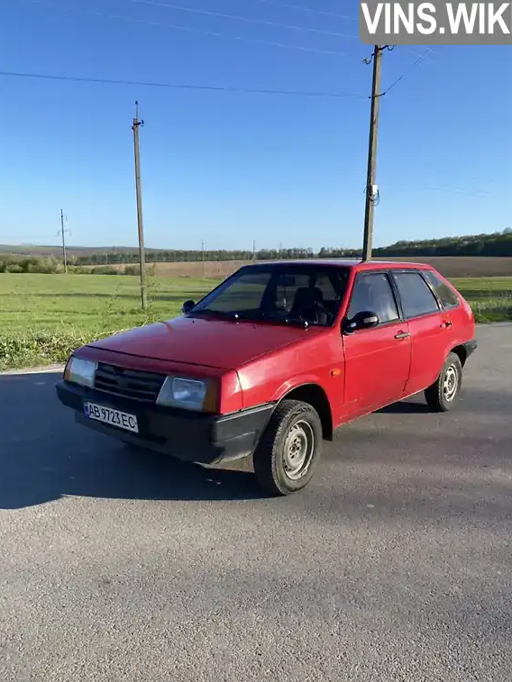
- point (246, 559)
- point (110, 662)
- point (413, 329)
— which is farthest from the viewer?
point (413, 329)

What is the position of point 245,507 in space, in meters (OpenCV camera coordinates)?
(-0.07, 1.12, 3.70)

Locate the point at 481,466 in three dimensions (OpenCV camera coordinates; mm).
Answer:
(1844, 1023, 4475)

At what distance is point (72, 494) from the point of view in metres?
3.89

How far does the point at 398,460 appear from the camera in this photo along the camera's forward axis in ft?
15.1

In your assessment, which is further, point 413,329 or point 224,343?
point 413,329

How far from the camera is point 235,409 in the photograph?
3.44 m

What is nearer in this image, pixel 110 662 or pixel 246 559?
pixel 110 662

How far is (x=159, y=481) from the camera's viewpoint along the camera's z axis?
4109mm

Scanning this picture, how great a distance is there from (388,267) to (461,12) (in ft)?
30.5

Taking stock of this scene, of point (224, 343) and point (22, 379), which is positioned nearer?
point (224, 343)

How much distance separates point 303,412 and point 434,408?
2.72 meters

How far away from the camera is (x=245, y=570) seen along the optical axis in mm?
2948

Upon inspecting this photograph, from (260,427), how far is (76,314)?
16.6 meters

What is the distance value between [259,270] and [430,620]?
11.4 ft

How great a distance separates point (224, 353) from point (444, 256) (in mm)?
71961

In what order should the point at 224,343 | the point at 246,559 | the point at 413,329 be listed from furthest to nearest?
the point at 413,329 → the point at 224,343 → the point at 246,559

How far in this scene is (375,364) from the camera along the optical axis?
4613mm

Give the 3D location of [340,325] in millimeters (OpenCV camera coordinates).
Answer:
(665, -121, 4341)

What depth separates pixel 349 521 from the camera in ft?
11.5

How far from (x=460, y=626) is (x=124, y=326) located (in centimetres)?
1078

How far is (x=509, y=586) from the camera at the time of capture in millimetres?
2802

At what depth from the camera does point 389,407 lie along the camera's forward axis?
6241mm
